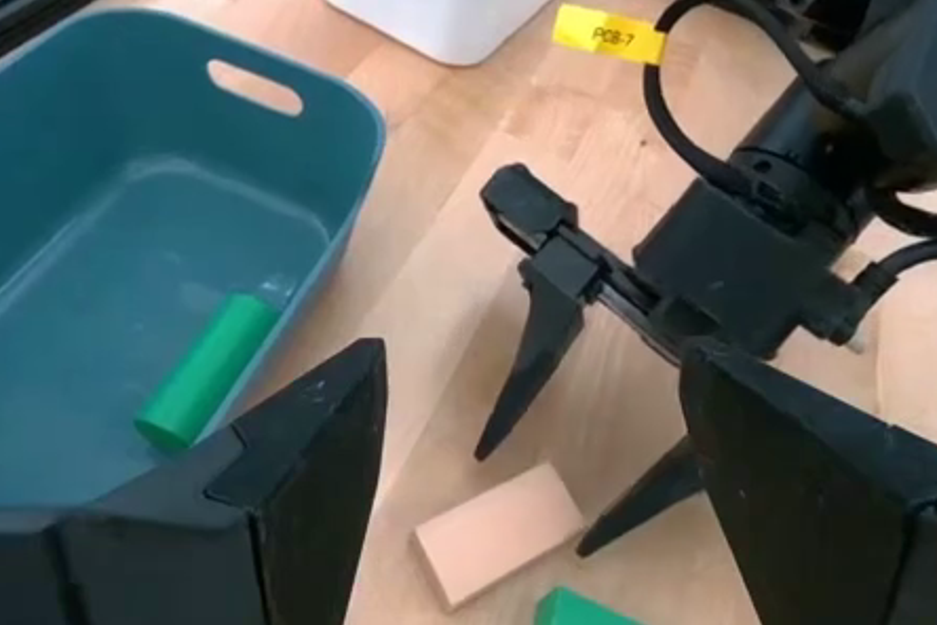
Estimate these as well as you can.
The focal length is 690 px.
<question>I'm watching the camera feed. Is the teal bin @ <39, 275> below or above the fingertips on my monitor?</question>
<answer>Above</answer>
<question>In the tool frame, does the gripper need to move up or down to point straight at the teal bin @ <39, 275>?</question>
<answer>Down</answer>
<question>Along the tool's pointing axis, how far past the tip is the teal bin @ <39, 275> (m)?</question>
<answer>0.172m</answer>
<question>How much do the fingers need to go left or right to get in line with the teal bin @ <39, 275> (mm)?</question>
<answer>Left: 193mm</answer>
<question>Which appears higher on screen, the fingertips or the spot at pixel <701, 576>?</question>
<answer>The fingertips</answer>
